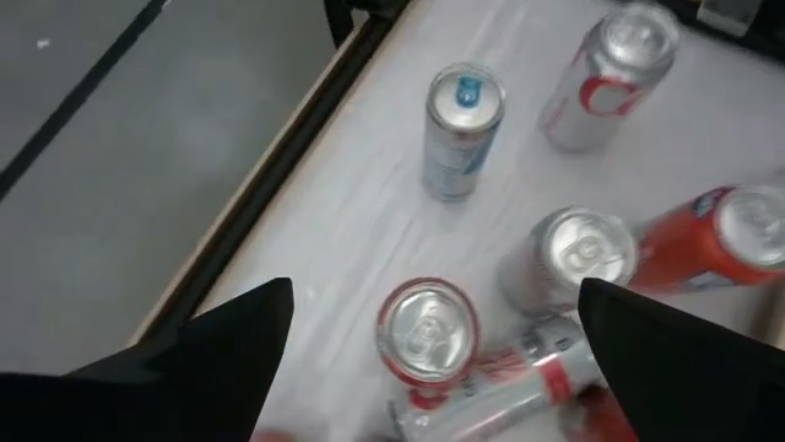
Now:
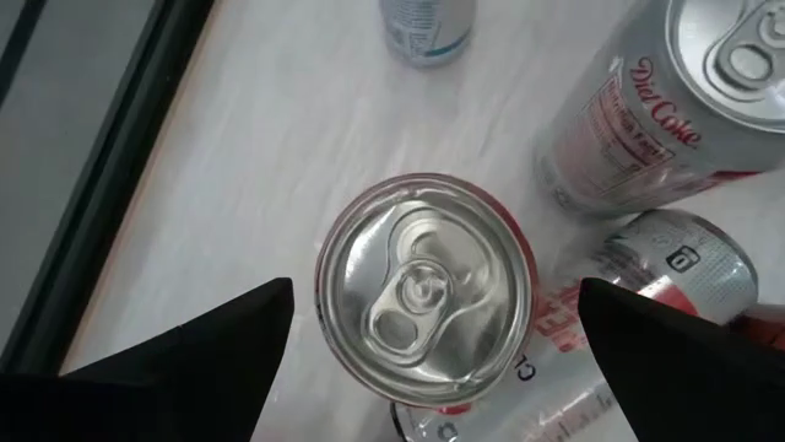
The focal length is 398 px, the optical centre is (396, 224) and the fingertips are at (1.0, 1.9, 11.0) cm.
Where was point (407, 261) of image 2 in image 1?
[424, 317]
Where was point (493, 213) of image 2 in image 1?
[464, 304]
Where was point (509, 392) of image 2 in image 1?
[459, 402]
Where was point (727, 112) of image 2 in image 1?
[568, 278]
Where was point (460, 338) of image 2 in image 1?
[441, 354]
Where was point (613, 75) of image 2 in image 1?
[531, 246]
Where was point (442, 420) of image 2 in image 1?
[419, 412]
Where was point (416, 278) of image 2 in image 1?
[427, 324]
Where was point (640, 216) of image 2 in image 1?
[551, 317]
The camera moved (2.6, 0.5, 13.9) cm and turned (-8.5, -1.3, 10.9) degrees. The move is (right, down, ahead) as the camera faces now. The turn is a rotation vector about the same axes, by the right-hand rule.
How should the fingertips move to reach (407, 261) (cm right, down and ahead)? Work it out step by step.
In image 1: (424, 317)
Lens distortion: small
With the camera's turn undone = (424, 317) rotated by (8.5, 1.3, -10.9) degrees = (444, 249)
Parallax in x = 444 - 407 = 37 px
Pixels from centre = 444 - 396 = 48 px
Depth = (focal length × move right - pixels from centre × move ahead) / parallax = (398 × 2.6 - 48 × 13.9) / 37 = (1034.8 - 667.2) / 37 = 367.6 / 37 = 9.9 cm
Right of the camera = (x - centre x) × depth / focal length = (407 - 396) × 9.9 / 398 = 0.3 cm
Down from the camera = (y - centre y) × depth / focal length = (261 - 224) × 9.9 / 398 = 0.9 cm
From the fingertips = (right, down, depth) - fingertips = (0.3, 0.9, 9.9) - (1.0, 1.9, 11.0) = (-0.7, -1.0, -1.1) cm
Between the fingers? maybe
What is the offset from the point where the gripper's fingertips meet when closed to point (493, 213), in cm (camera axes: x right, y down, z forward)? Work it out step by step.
In image 1: (464, 304)
Lens distortion: small, but the shift is too small to rely on once the turn is undone
Estimated depth ≈ 10.3 cm
Right of the camera = (x - centre x) × depth / focal length = (493 - 396) × 10.3 / 398 = 2.5 cm
Down from the camera = (y - centre y) × depth / focal length = (213 - 224) × 10.3 / 398 = -0.3 cm
From the fingertips = (right, down, depth) - fingertips = (2.5, -0.3, 10.3) - (1.0, 1.9, 11.0) = (1.5, -2.2, -0.7) cm
Between the fingers? no
